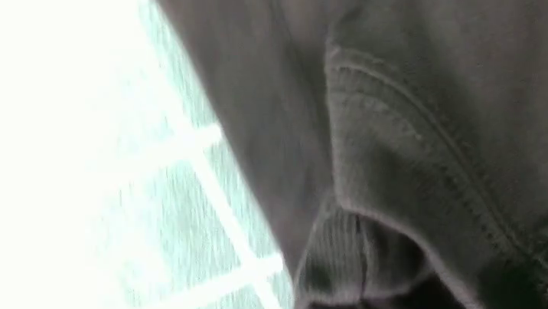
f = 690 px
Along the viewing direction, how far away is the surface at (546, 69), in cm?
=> 14.7 cm from the camera.
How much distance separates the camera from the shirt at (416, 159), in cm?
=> I'd say 14.5 cm.
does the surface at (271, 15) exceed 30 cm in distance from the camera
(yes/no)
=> No
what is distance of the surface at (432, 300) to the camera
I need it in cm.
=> About 15.4 cm from the camera.
